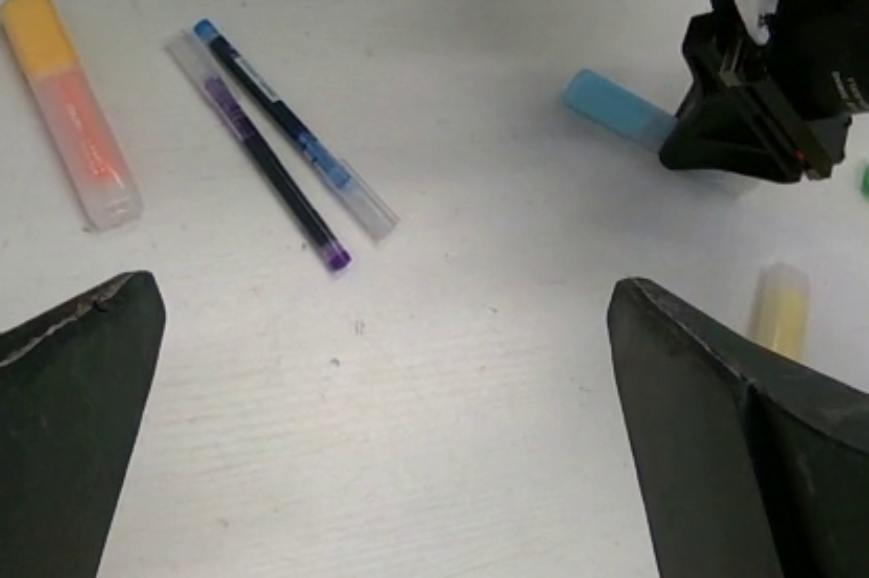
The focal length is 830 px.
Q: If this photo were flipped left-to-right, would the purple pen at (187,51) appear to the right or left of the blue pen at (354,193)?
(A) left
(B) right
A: B
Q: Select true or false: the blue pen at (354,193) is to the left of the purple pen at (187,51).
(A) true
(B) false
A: B
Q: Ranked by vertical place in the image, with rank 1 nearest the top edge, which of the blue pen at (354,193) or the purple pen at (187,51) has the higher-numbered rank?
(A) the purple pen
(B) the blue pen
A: B
